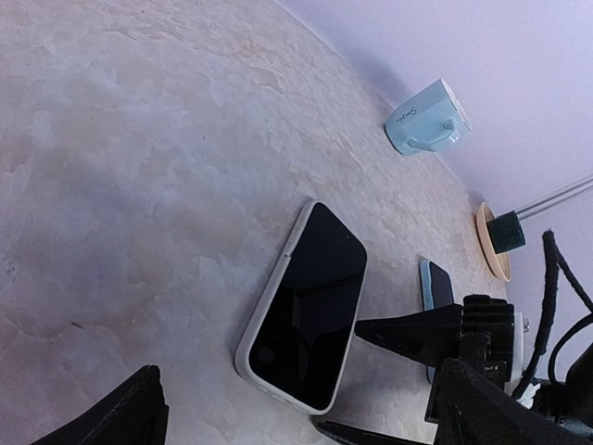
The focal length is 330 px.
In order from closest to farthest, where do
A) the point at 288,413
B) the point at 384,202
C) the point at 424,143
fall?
1. the point at 288,413
2. the point at 384,202
3. the point at 424,143

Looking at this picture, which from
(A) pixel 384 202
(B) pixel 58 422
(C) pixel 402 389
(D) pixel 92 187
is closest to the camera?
(B) pixel 58 422

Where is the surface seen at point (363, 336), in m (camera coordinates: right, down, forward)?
(0.050, 0.086, 0.235)

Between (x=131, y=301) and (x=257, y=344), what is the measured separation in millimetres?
73

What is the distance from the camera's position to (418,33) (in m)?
0.441

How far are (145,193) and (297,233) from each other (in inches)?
4.39

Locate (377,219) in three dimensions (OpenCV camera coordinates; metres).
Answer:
(0.085, -0.004, 0.341)

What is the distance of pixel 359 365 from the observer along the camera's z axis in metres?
0.238

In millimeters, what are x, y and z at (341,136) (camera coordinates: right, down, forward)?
(49, -96, 354)

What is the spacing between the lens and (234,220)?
0.209 m

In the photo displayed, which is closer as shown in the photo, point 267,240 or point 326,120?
point 267,240

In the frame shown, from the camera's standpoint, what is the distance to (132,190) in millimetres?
165

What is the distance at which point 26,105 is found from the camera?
0.129 m

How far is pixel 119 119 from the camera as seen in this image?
0.171 metres

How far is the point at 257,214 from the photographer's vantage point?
224 millimetres

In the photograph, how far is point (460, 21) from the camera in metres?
0.408

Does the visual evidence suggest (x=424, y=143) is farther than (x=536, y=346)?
Yes

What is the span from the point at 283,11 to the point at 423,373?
19.01 inches

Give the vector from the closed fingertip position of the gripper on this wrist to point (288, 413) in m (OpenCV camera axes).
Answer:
(-0.007, 0.067, 0.084)

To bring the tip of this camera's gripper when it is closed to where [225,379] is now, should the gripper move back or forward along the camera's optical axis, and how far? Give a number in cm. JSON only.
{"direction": "forward", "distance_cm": 6.7}

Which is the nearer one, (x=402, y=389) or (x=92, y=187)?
(x=92, y=187)

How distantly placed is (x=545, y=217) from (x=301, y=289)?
91.0 centimetres

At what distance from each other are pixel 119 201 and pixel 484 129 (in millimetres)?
679

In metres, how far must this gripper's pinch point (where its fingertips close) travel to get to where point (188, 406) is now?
0.084

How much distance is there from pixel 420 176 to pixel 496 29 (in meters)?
0.293

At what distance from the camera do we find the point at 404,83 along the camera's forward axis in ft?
1.734

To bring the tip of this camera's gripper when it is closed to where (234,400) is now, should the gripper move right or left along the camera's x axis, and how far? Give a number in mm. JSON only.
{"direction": "left", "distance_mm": 36}
